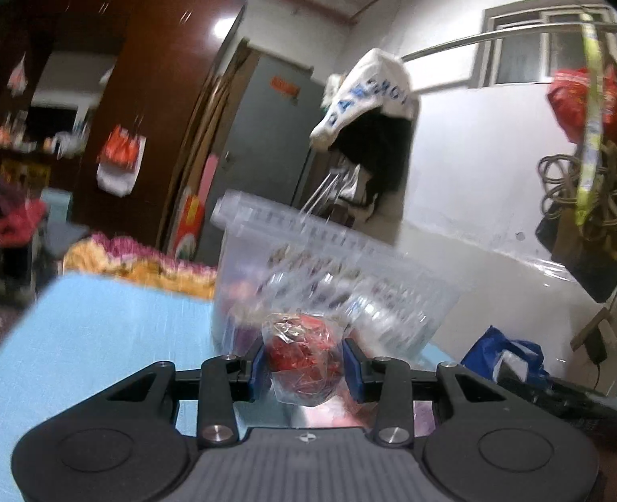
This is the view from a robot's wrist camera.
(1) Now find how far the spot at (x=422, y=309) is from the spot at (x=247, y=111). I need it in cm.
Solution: 253.9
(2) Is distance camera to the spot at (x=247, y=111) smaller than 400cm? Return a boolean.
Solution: True
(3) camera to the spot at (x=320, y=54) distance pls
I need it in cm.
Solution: 261.9
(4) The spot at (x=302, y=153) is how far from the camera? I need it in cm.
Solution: 269.6
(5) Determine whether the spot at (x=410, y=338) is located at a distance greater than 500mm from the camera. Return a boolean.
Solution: False
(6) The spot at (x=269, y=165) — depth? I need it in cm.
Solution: 261.4
